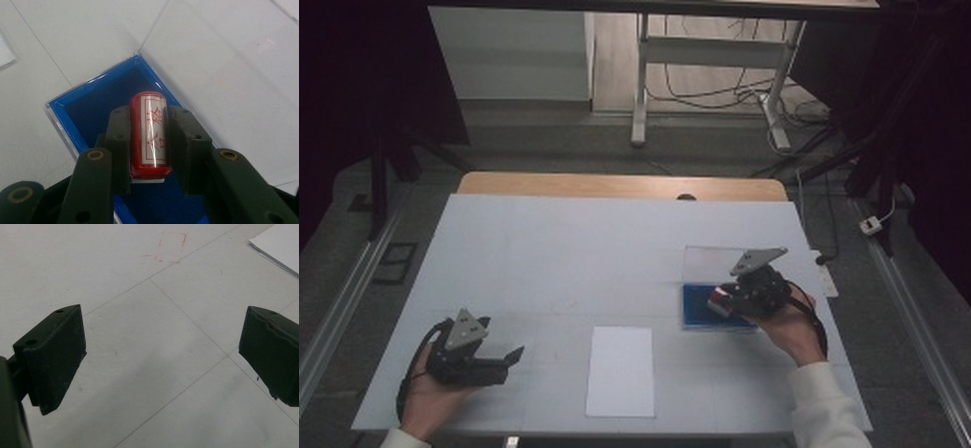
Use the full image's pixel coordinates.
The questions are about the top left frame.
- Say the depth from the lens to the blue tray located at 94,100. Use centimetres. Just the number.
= 15.0
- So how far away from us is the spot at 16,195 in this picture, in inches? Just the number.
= 2.1
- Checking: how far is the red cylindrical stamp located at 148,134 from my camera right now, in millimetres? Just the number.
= 90
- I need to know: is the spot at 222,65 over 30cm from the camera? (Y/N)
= N
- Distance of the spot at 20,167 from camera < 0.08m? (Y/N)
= N
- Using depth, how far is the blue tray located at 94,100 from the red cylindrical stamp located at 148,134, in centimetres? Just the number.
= 7.5
